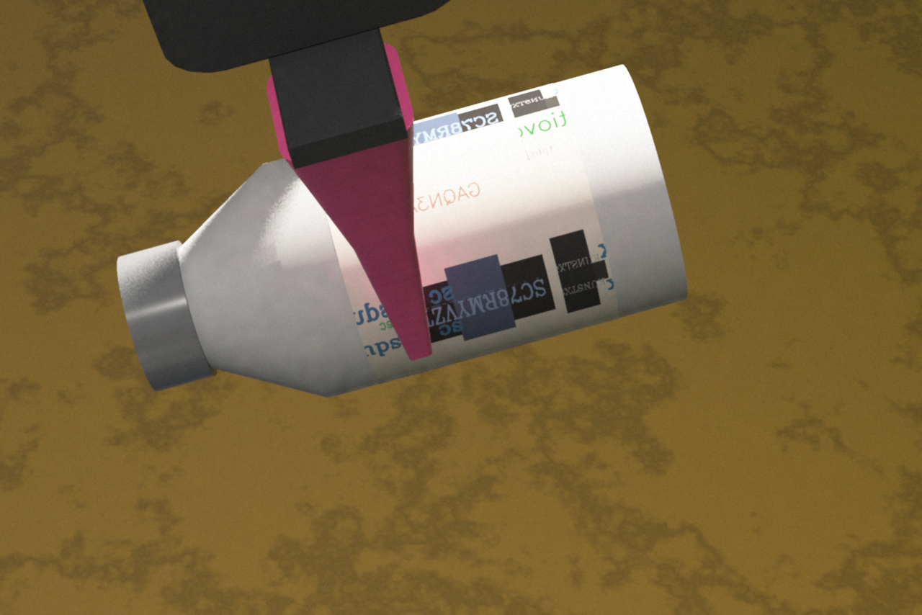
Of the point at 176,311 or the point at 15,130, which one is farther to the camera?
the point at 15,130

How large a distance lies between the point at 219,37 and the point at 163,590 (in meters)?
1.521

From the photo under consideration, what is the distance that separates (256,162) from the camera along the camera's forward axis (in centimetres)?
225.0

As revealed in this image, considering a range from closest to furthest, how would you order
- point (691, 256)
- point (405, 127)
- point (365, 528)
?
point (405, 127)
point (365, 528)
point (691, 256)

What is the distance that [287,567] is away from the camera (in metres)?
1.899

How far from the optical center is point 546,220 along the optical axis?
1.523 feet

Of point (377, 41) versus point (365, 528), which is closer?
point (377, 41)

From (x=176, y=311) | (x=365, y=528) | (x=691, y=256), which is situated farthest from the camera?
(x=691, y=256)

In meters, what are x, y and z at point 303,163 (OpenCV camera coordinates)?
(-0.027, -0.025, 0.392)

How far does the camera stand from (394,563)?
1.907 metres

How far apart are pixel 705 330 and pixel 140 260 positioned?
165.8 centimetres

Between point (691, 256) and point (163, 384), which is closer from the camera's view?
point (163, 384)

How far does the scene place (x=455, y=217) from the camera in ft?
1.523

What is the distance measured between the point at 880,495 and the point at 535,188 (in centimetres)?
157.0

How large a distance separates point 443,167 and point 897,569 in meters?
1.525

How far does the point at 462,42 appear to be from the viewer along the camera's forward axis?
2.395 metres

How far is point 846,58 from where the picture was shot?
240.6cm

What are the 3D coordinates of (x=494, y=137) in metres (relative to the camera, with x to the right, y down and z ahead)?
(0.007, -0.035, 0.470)

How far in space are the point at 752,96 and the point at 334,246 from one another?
1.929 m

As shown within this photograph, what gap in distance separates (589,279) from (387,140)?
89 millimetres

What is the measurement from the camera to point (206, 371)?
0.485 metres

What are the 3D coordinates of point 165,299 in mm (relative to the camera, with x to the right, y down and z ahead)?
(-61, -2, 476)

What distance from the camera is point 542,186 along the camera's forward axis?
46.4cm
